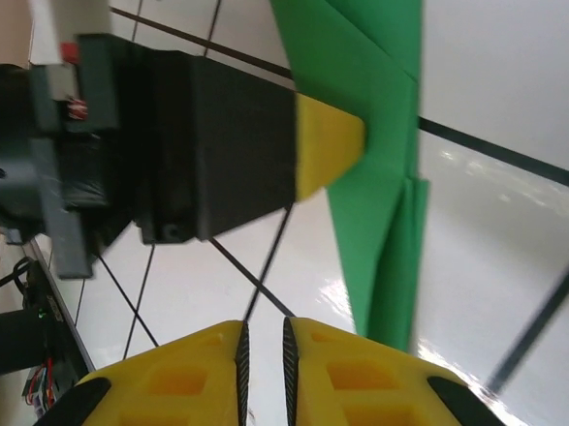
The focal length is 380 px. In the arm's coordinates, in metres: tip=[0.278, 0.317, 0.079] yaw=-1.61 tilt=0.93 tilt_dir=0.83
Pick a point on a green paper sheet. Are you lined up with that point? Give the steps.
Green paper sheet: pixel (352, 50)
Spot straight below the gripper: (396, 299)
Offset right in the picture: about -0.012 m
Offset up in the picture: about 0.097 m
Picture right, in the arm's axes = (cos(yaw), sin(yaw)) = (cos(-1.61), sin(-1.61)) = (-0.039, -0.999)
Picture up, in the arm's axes = (-sin(yaw), cos(yaw)) = (0.999, -0.039)
Move = offset right * picture right + offset up * picture up = -0.012 * (-0.039, -0.999) + 0.097 * (0.999, -0.039) = (0.097, 0.008) m
New position = tip + move = (0.278, 0.317) + (0.097, 0.008) = (0.375, 0.325) m
Length of the move = sqrt(0.097^2 + 0.008^2) = 0.097 m
Lined up (within 0.02 m)? 0.097 >= 0.02, so no
